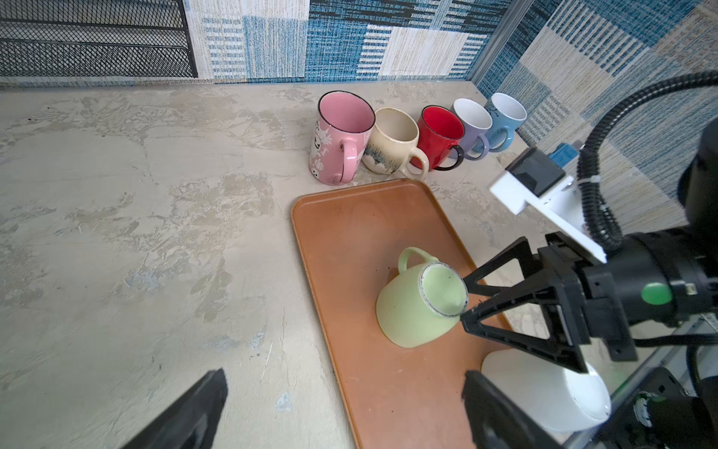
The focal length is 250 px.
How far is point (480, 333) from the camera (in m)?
0.21
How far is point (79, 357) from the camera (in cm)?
25.5
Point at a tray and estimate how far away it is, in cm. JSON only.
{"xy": [350, 233], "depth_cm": 39.8}
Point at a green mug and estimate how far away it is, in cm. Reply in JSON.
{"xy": [415, 311], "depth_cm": 27.0}
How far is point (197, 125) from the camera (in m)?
0.44
